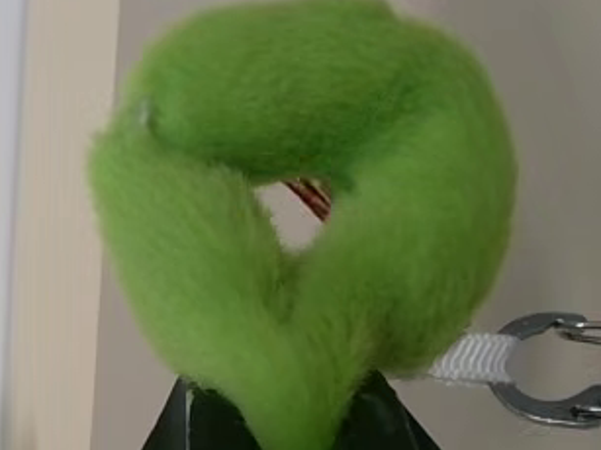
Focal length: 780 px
<question>Tell me the distance from the viewpoint to the spot at pixel (138, 157). Round it.</question>
<answer>8 centimeters.</answer>
<question>Tell me the distance from the viewpoint to the spot at pixel (306, 362). Round it.</question>
<answer>7 centimeters.</answer>
<question>Tell me the distance from the viewpoint to the spot at pixel (502, 143). Round it.</question>
<answer>9 centimeters.</answer>
<question>Tell me the distance from the viewpoint to the spot at pixel (4, 118). Round it.</question>
<answer>51 centimeters.</answer>
